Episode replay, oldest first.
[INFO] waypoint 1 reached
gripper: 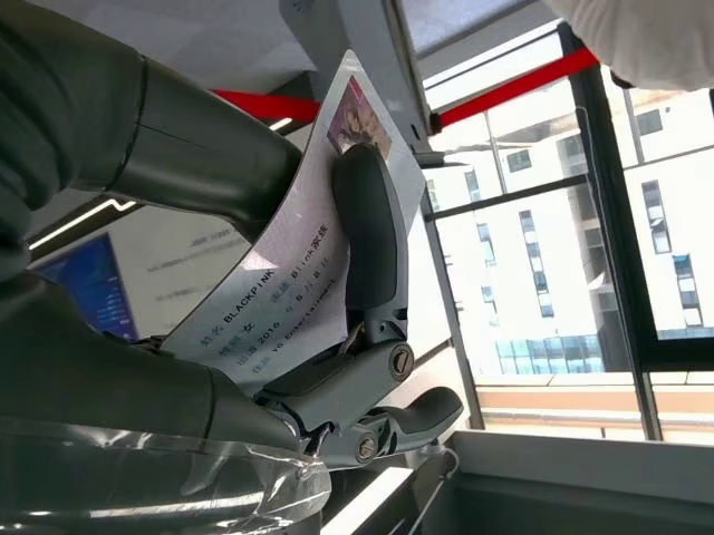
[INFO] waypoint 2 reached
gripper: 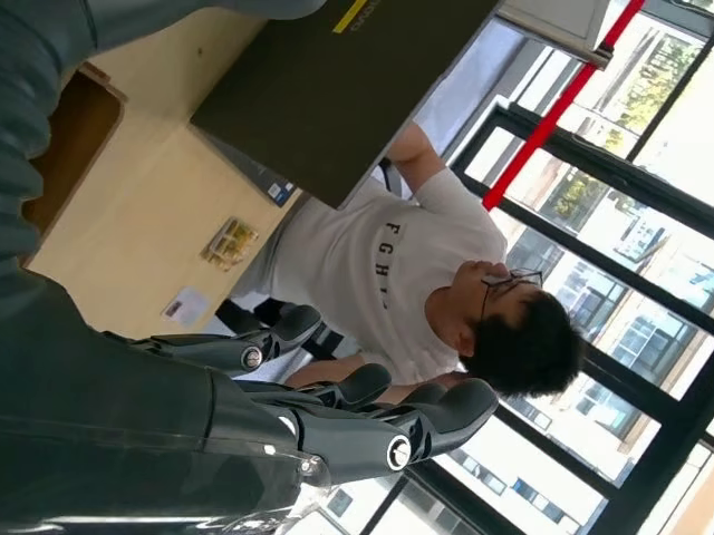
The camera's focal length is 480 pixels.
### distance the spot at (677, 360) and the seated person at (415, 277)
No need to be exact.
3.1 meters

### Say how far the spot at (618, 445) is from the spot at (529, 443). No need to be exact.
0.6 meters

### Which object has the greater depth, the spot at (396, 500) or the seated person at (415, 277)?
The spot at (396, 500)

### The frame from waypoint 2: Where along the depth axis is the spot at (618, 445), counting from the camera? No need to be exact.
3.2 meters

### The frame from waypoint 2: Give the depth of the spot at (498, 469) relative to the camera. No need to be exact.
3.4 meters

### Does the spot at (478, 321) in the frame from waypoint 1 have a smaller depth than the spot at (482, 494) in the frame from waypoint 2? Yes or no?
No

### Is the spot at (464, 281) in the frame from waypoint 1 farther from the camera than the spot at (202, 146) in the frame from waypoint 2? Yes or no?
Yes

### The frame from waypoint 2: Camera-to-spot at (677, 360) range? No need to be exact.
3.2 meters

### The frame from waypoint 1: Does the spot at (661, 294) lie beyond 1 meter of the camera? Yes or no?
Yes

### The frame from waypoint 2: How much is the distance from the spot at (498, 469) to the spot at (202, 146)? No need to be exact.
3.4 meters

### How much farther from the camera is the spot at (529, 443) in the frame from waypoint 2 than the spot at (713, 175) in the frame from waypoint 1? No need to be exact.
0.5 meters

